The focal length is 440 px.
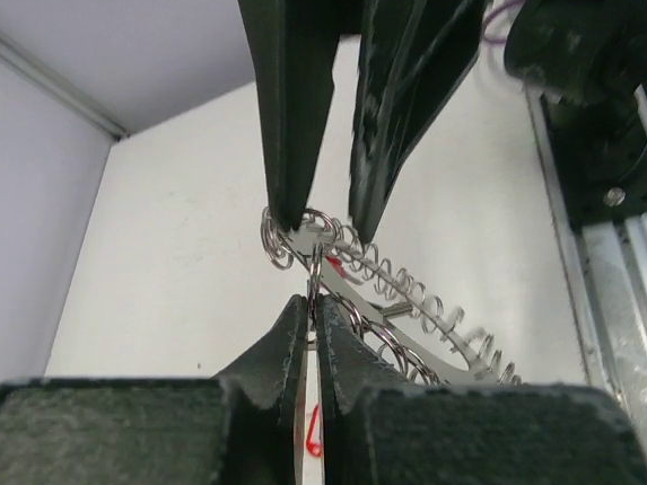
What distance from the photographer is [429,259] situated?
16.60 inches

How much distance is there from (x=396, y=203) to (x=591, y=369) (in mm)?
229

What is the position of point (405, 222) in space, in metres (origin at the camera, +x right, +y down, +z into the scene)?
(0.083, -0.020, 0.451)

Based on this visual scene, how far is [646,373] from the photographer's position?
12.20 inches

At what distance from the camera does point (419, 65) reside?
122mm

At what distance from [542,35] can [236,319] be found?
395 mm

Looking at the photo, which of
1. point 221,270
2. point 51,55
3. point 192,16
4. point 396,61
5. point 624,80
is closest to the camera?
point 396,61

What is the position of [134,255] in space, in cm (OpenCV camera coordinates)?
(-28.0, 1.9, 65.1)

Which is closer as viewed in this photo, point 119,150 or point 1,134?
point 1,134

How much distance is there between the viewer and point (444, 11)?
0.12 m

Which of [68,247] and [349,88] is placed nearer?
[349,88]

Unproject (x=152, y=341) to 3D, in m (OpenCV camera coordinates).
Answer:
(-0.219, 0.127, 0.559)

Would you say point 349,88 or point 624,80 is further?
point 349,88

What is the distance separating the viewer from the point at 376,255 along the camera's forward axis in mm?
341

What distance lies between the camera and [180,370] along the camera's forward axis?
51.6cm

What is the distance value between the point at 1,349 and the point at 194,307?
323mm

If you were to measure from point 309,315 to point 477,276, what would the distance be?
0.30 meters

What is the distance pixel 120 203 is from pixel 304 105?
692 millimetres

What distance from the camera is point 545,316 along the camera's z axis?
353 mm

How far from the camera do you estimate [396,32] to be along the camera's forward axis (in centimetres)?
10.1

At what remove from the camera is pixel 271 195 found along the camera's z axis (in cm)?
12.1

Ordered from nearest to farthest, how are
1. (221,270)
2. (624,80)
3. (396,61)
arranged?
1. (396,61)
2. (624,80)
3. (221,270)

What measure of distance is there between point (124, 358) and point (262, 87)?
55.4 centimetres
